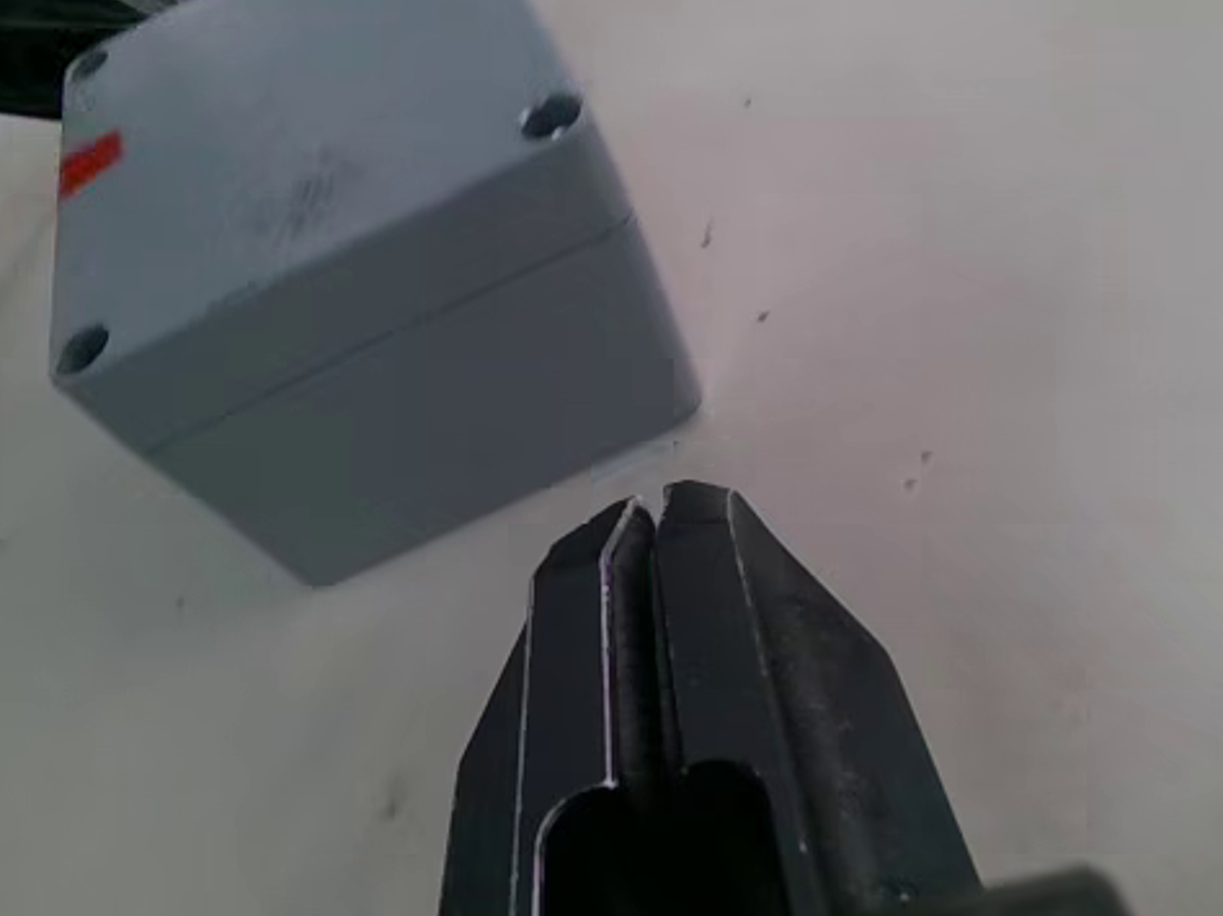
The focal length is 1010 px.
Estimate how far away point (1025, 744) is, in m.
0.112
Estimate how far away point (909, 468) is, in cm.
13.5
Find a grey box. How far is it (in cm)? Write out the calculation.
Pixel: (359, 295)
Opposite edges: (67, 392), (595, 128)
Span in the image = sqrt((595 - 67)^2 + (392 - 128)^2) = 590 px
Physical span ≈ 6.6 cm
Distance from the camera = focal length * physical span / span in the image = 1010 * 6.6 / 590 = 11.3 cm
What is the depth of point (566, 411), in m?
0.142
